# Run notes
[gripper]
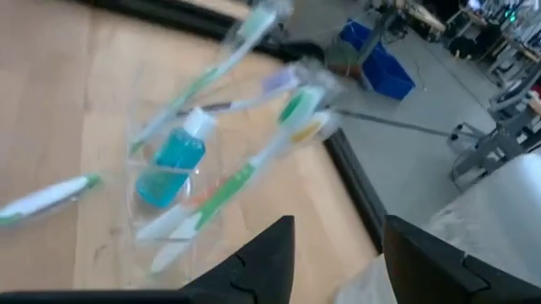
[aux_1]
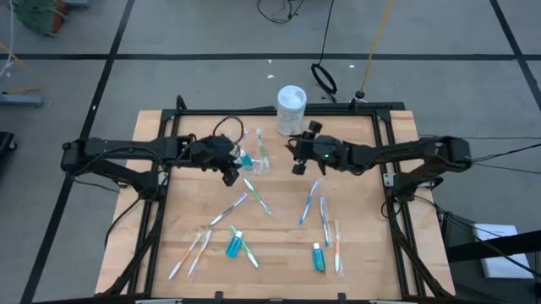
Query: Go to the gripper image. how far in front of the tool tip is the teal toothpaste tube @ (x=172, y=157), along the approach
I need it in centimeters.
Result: 15.1
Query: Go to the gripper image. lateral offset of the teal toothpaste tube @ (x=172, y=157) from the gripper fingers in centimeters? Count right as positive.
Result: -12.5
